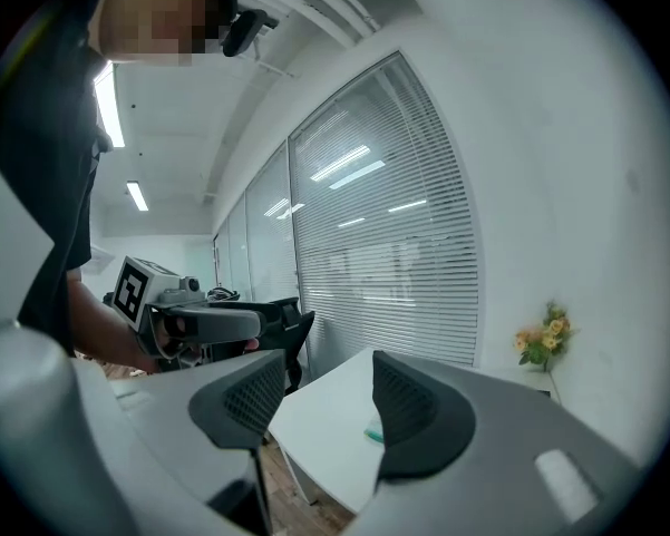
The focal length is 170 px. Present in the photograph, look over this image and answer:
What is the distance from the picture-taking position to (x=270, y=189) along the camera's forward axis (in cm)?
158.7

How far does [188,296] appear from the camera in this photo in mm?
168

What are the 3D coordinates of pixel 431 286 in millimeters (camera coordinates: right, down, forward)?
(412, 81, 666)

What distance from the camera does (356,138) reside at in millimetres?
848

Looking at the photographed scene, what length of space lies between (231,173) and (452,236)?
359.6cm

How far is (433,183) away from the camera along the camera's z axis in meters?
0.616

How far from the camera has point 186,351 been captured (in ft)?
0.474

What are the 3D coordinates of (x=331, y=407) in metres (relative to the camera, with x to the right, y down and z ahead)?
(-0.007, 0.457, 0.464)

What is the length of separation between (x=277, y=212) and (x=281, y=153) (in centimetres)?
59.5

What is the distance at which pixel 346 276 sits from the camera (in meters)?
0.996

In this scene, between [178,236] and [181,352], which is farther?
[178,236]

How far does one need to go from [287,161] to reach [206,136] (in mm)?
2287

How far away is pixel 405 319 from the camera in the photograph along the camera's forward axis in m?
0.758

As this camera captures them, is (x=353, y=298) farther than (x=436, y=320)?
Yes

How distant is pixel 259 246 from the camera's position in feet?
6.086

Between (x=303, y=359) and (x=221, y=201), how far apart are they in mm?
3775

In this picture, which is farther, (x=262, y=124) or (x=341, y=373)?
(x=262, y=124)
